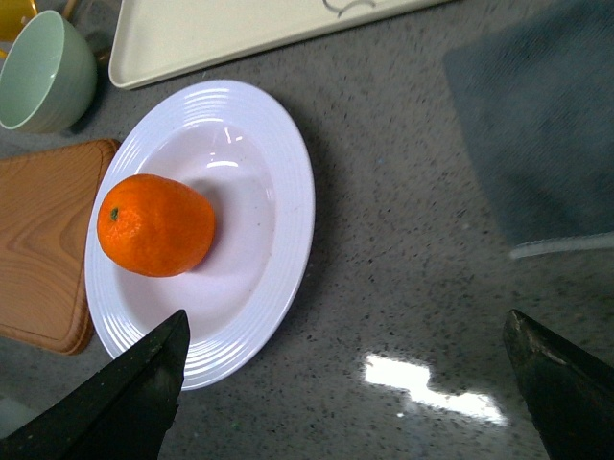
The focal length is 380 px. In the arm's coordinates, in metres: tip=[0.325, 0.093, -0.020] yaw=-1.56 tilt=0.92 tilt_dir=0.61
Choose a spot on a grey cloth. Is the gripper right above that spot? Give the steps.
Grey cloth: pixel (531, 86)
Where the gripper would land: (464, 316)
Offset right in the picture ≈ 0.041 m
Offset up in the picture ≈ 0.116 m
Picture right, in the arm's axes = (cos(yaw), sin(yaw)) = (cos(-1.56), sin(-1.56)) = (0.011, -1.000)
Picture up, in the arm's axes = (-sin(yaw), cos(yaw)) = (1.000, 0.011)
Move = offset right × picture right + offset up × picture up = 0.041 × (0.011, -1.000) + 0.116 × (1.000, 0.011) = (0.116, -0.040) m
New position = tip + move = (0.325, 0.093) + (0.116, -0.040) = (0.441, 0.053) m
Distance to move = √(0.116² + (-0.040)²) = 0.123 m
Lined up (within 0.02 m)? 0.123 ≥ 0.02, so no
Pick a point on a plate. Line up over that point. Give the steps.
Plate: pixel (221, 138)
Where the gripper would land: (464, 316)
Offset right in the picture ≈ -0.160 m
Offset up in the picture ≈ 0.129 m
Picture right, in the arm's axes = (cos(yaw), sin(yaw)) = (cos(-1.56), sin(-1.56)) = (0.011, -1.000)
Picture up, in the arm's axes = (-sin(yaw), cos(yaw)) = (1.000, 0.011)
Move = offset right × picture right + offset up × picture up = -0.160 × (0.011, -1.000) + 0.129 × (1.000, 0.011) = (0.127, 0.161) m
New position = tip + move = (0.325, 0.093) + (0.127, 0.161) = (0.452, 0.254) m
Distance to move = √(0.127² + 0.161²) = 0.205 m
Lined up already (within 0.02 m)? 0.205 ≥ 0.02, so no
